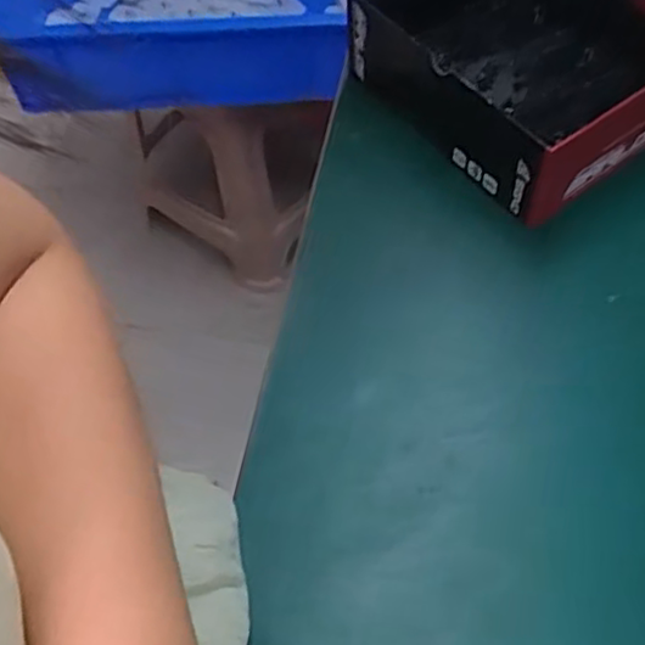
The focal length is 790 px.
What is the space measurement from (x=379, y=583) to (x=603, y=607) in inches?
5.41

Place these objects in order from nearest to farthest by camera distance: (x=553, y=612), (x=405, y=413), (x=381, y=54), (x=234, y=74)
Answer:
(x=553, y=612)
(x=405, y=413)
(x=381, y=54)
(x=234, y=74)

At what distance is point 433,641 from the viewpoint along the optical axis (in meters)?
0.48

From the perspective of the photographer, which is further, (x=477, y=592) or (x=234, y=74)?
(x=234, y=74)

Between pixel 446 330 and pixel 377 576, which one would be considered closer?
pixel 377 576

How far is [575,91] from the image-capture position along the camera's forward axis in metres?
0.70

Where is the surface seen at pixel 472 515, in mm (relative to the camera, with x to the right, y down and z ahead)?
(98, 126, 509)

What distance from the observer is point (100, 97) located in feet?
3.86

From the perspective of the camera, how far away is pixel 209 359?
1.54m

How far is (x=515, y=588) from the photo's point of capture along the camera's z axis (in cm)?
48.3

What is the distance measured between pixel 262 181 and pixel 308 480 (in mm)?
913

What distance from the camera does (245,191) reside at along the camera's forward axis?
1419mm

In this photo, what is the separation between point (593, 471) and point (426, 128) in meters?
0.33

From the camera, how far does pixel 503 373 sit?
572 mm

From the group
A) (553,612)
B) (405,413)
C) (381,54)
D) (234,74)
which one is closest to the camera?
(553,612)

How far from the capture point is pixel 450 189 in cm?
66.7

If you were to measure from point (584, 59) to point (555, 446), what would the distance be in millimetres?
373

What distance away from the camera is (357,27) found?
687 mm

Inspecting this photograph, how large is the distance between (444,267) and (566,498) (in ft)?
0.67

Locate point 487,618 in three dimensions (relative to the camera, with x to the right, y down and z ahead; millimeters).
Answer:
(101, 182, 477)

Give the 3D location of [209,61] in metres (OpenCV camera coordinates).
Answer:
(-0.153, -0.355, 1.093)

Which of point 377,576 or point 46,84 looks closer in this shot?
point 377,576

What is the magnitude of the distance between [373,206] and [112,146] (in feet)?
3.38
